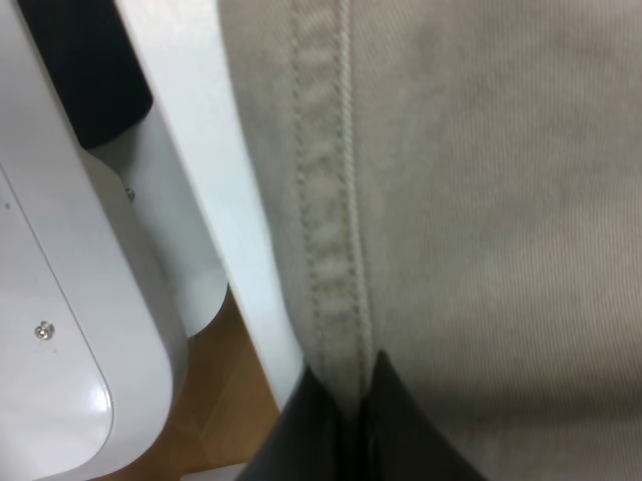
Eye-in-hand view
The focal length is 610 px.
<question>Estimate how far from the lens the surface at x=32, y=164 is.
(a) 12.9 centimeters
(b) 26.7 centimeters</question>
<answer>b</answer>
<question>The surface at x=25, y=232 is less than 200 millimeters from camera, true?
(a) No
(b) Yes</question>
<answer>a</answer>
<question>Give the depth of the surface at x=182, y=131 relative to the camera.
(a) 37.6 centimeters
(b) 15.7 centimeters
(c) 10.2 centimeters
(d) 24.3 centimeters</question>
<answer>c</answer>
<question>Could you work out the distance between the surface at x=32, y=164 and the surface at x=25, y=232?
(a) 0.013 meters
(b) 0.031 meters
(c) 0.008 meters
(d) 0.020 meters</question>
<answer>b</answer>
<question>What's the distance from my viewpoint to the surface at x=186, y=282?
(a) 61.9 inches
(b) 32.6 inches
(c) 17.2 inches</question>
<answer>c</answer>
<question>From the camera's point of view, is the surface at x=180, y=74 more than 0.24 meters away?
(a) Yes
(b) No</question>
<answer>b</answer>
